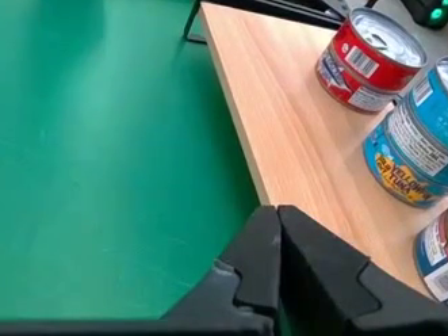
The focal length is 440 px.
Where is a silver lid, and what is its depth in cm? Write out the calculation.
Location: (378, 30)
Opposite edges: (352, 11), (424, 64)
Size in the image = sqrt((424 - 352)**2 + (64 - 11)**2) = 89 px
True size ~ 8.1 cm
Depth = focal length * true size / size in the image = 440 * 8.1 / 89 = 40.0 cm
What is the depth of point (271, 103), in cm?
37.7
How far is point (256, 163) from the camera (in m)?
0.325
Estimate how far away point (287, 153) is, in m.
0.345
